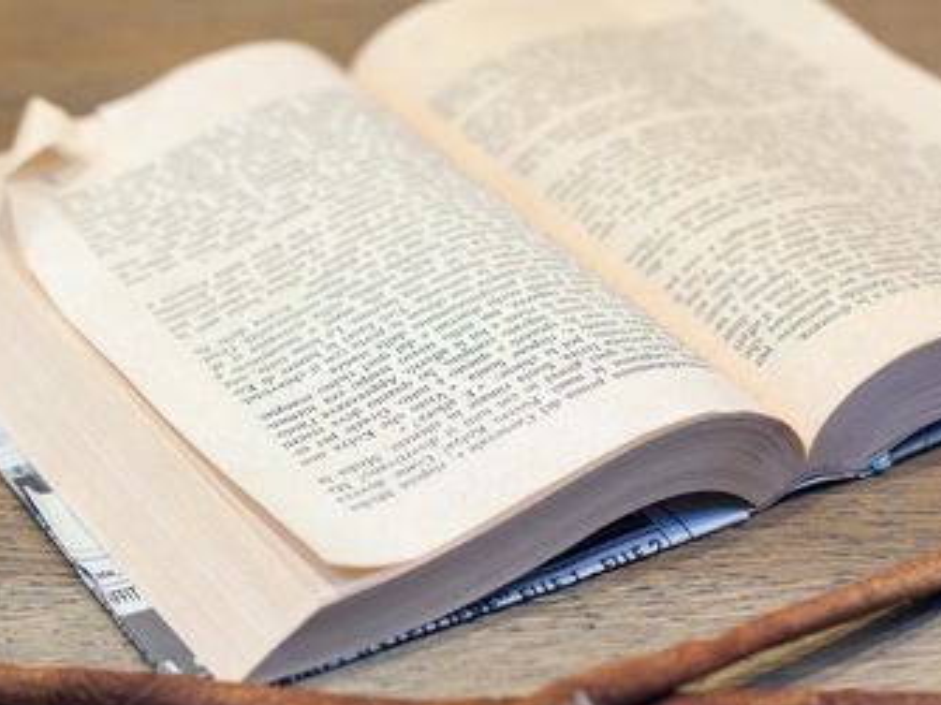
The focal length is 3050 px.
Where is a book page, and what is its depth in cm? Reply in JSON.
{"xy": [338, 304], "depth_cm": 78.9}
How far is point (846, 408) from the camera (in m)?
0.761
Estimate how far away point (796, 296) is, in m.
0.790
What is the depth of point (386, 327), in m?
0.777
